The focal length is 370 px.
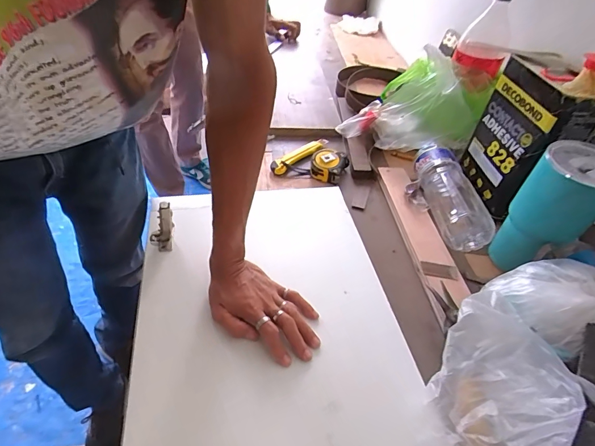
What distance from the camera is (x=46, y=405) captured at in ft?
3.16

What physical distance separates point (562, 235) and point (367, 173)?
0.34 meters

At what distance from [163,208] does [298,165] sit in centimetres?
32.3

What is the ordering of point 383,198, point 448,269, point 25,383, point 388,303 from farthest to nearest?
point 25,383 → point 383,198 → point 448,269 → point 388,303

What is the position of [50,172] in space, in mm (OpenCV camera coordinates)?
(-322, -66, 456)

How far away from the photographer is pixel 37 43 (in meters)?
0.21

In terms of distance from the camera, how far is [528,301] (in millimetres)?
480

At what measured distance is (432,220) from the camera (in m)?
0.68

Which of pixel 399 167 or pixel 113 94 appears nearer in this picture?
pixel 113 94

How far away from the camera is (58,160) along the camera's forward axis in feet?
1.49

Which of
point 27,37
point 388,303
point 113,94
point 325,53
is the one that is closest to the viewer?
point 27,37

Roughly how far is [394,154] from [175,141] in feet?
3.38

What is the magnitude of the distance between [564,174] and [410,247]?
225mm

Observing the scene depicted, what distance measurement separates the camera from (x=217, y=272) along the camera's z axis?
0.49m

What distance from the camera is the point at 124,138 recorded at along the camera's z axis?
0.55 m

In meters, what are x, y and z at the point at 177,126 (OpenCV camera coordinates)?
(-0.501, -0.403, 1.502)

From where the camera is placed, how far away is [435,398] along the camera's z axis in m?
0.41

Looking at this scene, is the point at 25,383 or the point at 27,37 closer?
the point at 27,37

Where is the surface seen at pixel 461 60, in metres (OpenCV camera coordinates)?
(0.333, -0.333, 0.787)

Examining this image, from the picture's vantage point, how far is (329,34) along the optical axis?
1.40m

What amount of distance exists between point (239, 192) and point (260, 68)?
0.14m

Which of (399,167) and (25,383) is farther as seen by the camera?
(25,383)

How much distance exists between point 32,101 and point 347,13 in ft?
4.95
